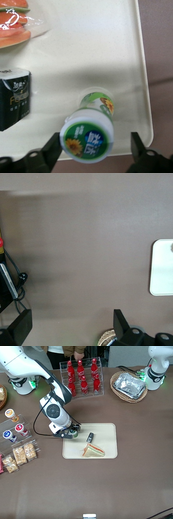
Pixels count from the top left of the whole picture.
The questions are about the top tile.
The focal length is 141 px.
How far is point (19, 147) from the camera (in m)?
0.255
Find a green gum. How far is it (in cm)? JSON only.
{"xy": [89, 132], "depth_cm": 13.1}
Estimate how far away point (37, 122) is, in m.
0.236
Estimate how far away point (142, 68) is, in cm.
19.3
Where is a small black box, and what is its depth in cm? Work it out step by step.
Pixel: (7, 99)
Edge pixels: (9, 69), (9, 127)
Size in the image = 127 − 69 = 58 px
Physical size ≈ 7.9 cm
Distance from the camera = focal length × physical size ÷ size in the image = 141 × 7.9 ÷ 58 = 19.2 cm
